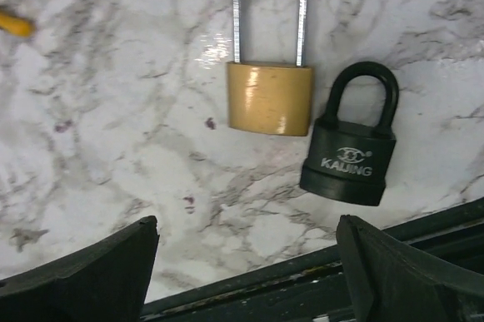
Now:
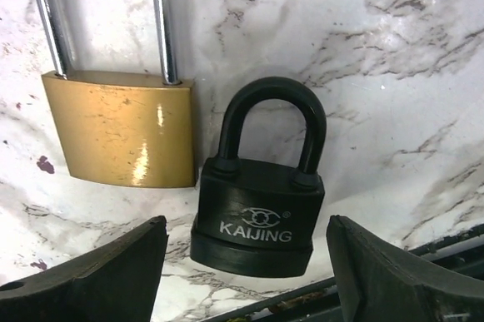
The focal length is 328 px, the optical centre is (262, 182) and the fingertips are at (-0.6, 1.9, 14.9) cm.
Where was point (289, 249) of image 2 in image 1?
[369, 182]
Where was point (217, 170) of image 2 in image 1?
[323, 122]
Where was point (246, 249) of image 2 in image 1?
[339, 179]
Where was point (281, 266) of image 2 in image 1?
[362, 195]
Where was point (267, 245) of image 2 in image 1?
[354, 177]
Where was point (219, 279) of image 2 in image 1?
[312, 220]
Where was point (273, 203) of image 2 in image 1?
[360, 144]
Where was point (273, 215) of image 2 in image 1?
[359, 153]
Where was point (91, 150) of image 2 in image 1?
[246, 108]
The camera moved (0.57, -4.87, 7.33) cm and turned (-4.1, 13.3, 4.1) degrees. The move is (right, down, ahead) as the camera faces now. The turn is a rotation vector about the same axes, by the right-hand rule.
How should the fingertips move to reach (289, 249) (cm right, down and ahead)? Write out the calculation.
Same point in image 1: (369, 182)
Lens distortion: small
With the camera's turn undone = (369, 182) rotated by (4.1, -13.3, -4.1) degrees = (289, 154)
Disparity in y = 154 - 249 = -95 px
Pixels from centre = 154 - 182 = -28 px
Depth = (focal length · move down - pixels from centre · move ahead) / disparity = (328 · (-4.87) - (-28) · 7.33) / (-95) = (-1597.36 - (-205.24)) / (-95) = -1392.12 / (-95) = 14.7 cm
Right of the camera = (x - centre x) · depth / focal length = (289 - 262) · 14.7 / 328 = 1.2 cm
Down from the camera = (y - centre y) · depth / focal length = (249 - 182) · 14.7 / 328 = 3.0 cm
From the fingertips = (right, down, depth) - fingertips = (1.2, 3.0, 14.7) - (-0.6, 1.9, 14.9) = (1.8, 1.1, -0.2) cm
Would closing now pinch that exact spot? yes
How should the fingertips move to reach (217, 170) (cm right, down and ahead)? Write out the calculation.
Same point in image 1: (323, 122)
Lens distortion: small
With the camera's turn undone = (323, 122) rotated by (4.1, -13.3, -4.1) degrees = (241, 97)
Disparity in y = 97 - 170 = -73 px
Pixels from centre = 97 - 182 = -85 px
Depth = (focal length · move down - pixels from centre · move ahead) / disparity = (328 · (-4.87) - (-85) · 7.33) / (-73) = (-1597.36 - (-623.05)) / (-73) = -974.31 / (-73) = 13.3 cm
Right of the camera = (x - centre x) · depth / focal length = (217 - 262) · 13.3 / 328 = -1.8 cm
Down from the camera = (y - centre y) · depth / focal length = (170 - 182) · 13.3 / 328 = -0.5 cm
From the fingertips = (right, down, depth) - fingertips = (-1.8, -0.5, 13.3) - (-0.6, 1.9, 14.9) = (-1.2, -2.4, -1.6) cm
Would closing now pinch that exact spot? no
